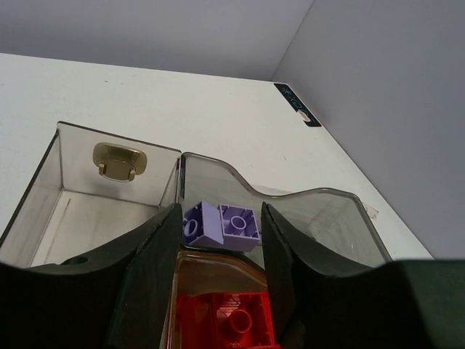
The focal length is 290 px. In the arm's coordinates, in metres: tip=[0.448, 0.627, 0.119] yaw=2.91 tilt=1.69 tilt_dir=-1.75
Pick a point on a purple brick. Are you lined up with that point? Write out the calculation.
Purple brick: pixel (202, 223)
Going straight down, the gripper lands at: (176, 282)
Error right in the picture ≈ 0.003 m
Error up in the picture ≈ 0.021 m
Picture right, in the arm's axes = (cos(yaw), sin(yaw)) = (cos(2.91), sin(2.91)) = (-0.973, 0.230)
Picture up, in the arm's axes = (-sin(yaw), cos(yaw)) = (-0.230, -0.973)
Move = error right × picture right + error up × picture up = 0.003 × (-0.973, 0.230) + 0.021 × (-0.230, -0.973) = (-0.008, -0.020) m
Target = tip + move = (0.448, 0.627) + (-0.008, -0.020) = (0.440, 0.607) m
Distance to move = √((-0.008)² + (-0.020)²) = 0.022 m
Lined up (within 0.02 m)? 0.022 ≥ 0.02, so no
